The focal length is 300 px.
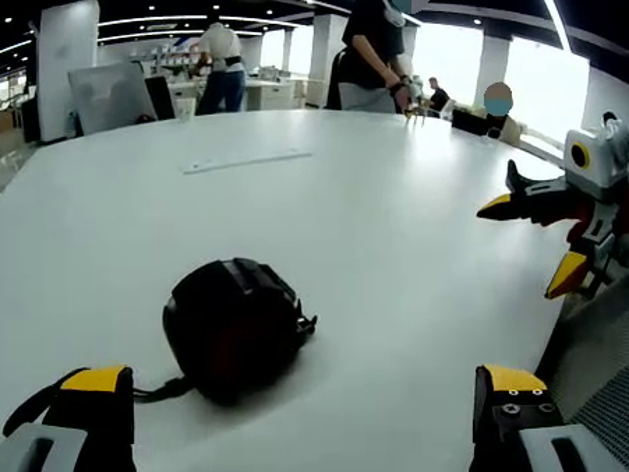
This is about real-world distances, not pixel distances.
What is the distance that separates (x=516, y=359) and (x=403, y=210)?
30.1 cm

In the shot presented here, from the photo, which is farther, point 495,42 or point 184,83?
point 495,42

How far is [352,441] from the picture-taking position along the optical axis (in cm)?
16.1

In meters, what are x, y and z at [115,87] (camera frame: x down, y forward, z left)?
(-0.618, 0.908, 0.832)

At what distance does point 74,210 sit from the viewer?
36.2cm

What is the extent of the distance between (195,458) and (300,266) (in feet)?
0.719

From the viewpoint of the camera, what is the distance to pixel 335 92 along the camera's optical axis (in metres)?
1.517

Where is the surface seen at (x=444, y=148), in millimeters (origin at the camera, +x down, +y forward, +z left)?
(-315, 963, -469)

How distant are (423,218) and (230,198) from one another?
30.4cm

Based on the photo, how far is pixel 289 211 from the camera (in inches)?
16.59

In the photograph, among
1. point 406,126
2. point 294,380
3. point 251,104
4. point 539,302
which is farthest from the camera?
point 251,104

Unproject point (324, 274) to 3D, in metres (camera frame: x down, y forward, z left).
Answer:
(0.040, 0.309, -0.010)

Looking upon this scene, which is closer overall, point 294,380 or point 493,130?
point 294,380

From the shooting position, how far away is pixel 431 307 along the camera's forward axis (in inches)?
10.96

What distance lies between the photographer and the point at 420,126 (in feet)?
4.391

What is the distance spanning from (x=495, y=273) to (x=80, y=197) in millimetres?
670

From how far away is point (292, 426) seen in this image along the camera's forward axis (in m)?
0.169

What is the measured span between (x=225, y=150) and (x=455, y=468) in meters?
0.697

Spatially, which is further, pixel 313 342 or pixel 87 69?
pixel 87 69

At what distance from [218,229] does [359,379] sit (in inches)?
9.78

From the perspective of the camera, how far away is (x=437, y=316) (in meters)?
0.269

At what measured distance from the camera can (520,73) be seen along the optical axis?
3574mm

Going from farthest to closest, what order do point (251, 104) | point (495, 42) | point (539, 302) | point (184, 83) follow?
point (495, 42) → point (251, 104) → point (184, 83) → point (539, 302)
